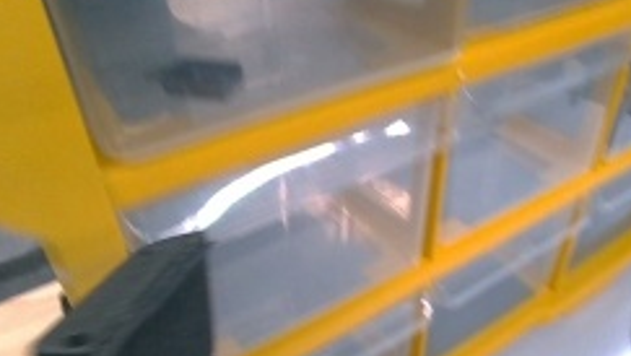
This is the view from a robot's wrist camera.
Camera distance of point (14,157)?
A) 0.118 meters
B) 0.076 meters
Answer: A
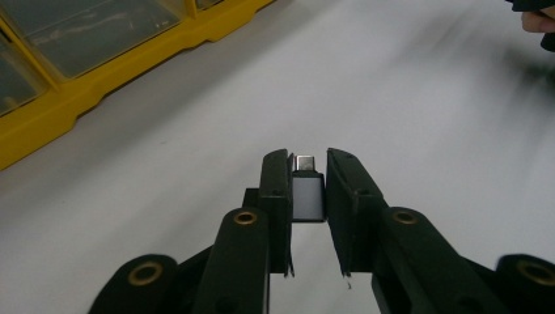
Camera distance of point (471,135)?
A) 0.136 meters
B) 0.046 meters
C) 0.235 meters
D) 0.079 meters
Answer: C
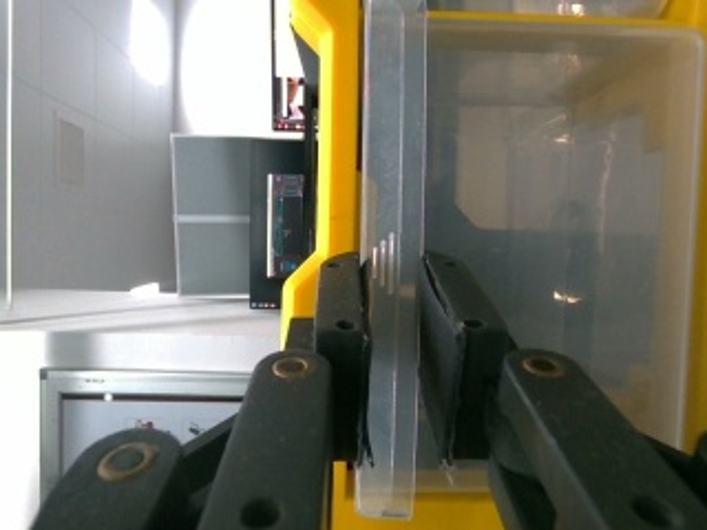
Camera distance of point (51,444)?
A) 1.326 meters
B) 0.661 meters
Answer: A
